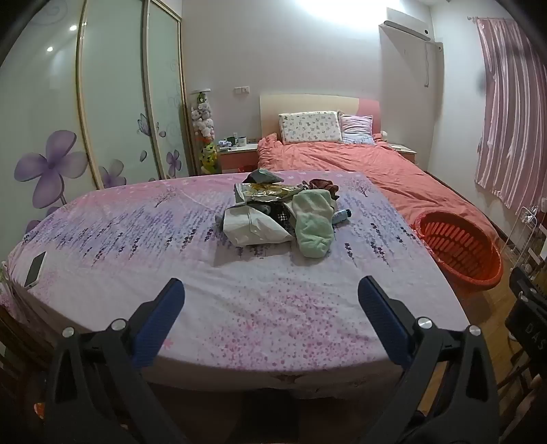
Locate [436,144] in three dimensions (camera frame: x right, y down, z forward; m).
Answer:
(2.369, -1.130, 2.195)

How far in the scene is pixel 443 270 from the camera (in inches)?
10.89

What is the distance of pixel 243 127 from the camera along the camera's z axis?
2.163 m

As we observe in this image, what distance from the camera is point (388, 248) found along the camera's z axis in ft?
1.055

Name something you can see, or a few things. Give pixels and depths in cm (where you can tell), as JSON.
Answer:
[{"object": "lavender-print cloth", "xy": [137, 232], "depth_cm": 39.5}, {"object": "small bottle", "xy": [342, 216], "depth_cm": 38.7}, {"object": "white phone", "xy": [34, 270]}, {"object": "gold foil wrapper", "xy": [267, 191], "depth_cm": 38.4}, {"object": "white paper bag", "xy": [253, 229], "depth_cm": 33.1}, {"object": "pale green towel", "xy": [315, 222], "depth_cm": 32.9}]

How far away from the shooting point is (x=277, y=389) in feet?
0.632

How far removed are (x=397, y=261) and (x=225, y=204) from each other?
38.1 centimetres

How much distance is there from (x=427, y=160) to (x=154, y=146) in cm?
345.1

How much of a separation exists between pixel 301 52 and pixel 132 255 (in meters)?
2.433

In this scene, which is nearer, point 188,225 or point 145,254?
point 145,254

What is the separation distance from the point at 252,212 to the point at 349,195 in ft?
0.891

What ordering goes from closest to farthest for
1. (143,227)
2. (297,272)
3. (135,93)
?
1. (297,272)
2. (143,227)
3. (135,93)

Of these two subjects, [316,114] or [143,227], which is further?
[316,114]

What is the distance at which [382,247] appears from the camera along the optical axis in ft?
1.070

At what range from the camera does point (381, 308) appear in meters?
0.085

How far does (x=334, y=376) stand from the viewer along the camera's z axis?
0.179 metres

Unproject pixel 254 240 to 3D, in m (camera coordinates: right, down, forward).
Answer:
(-0.027, 0.028, 0.332)

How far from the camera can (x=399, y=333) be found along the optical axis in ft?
0.217
